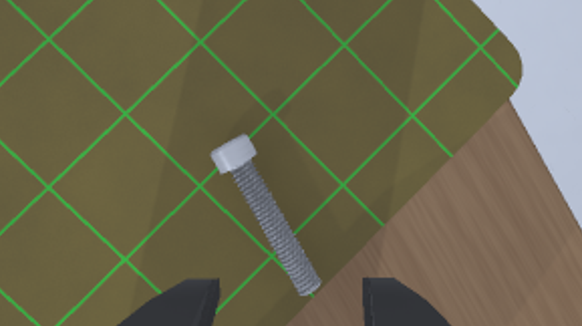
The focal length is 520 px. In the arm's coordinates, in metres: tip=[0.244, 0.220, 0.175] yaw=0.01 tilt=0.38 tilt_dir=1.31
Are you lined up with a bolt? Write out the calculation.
Bolt: at (266, 212)
Where the gripper would land: (286, 198)
Error right in the picture ≈ -0.008 m
Error up in the picture ≈ -0.002 m
Picture right, in the arm's axes = (cos(yaw), sin(yaw)) = (cos(0.01), sin(0.01)) = (1.000, 0.010)
Picture up, in the arm's axes = (-sin(yaw), cos(yaw)) = (-0.010, 1.000)
Move = error right × picture right + error up × picture up = -0.008 × (1.000, 0.010) + (-0.002) × (-0.010, 1.000) = (-0.008, -0.002) m
Target = tip + move = (0.244, 0.220) + (-0.008, -0.002) = (0.236, 0.218) m
Distance to move = √((-0.008)² + (-0.002)²) = 0.008 m
Lined up (within 0.02 m)? 0.008 < 0.02, so yes
